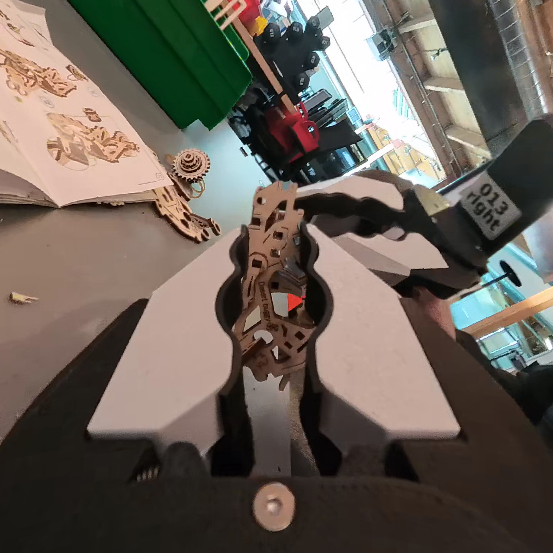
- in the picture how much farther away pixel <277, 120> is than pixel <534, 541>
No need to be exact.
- ~8 feet.
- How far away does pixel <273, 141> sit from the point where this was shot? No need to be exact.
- ~8 feet.
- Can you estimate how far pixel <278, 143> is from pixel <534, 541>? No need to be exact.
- ~8 feet.
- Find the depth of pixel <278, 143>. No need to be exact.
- ~8 feet.
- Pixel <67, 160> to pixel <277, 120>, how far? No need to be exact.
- ~8 feet.
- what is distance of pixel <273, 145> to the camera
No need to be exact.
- ~8 feet.
